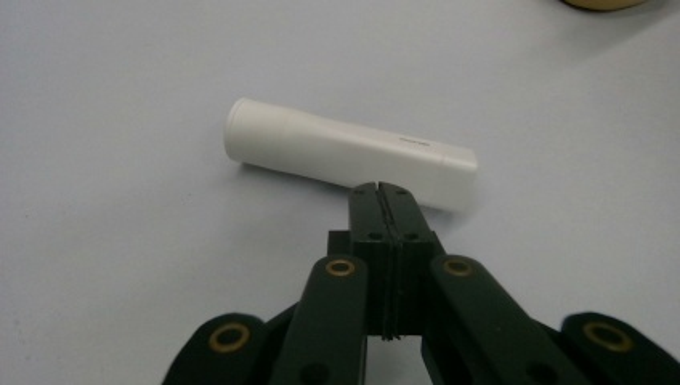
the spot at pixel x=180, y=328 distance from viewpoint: 11 cm
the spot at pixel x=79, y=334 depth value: 11 cm
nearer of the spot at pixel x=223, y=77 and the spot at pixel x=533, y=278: The spot at pixel x=533, y=278
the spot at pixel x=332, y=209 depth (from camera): 13 cm
